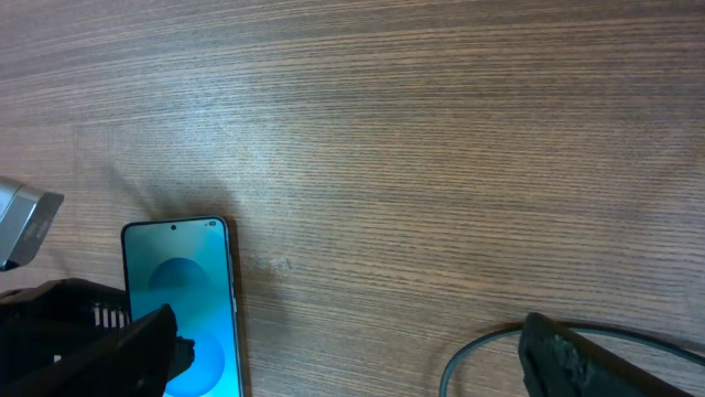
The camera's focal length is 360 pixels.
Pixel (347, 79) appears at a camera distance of 8.6 in.
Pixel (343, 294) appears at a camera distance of 8.7 in.
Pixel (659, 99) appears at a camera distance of 6.9 in.
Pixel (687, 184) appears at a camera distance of 6.8 in.
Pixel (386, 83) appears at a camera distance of 8.3 in.
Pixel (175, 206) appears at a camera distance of 10.0 in.
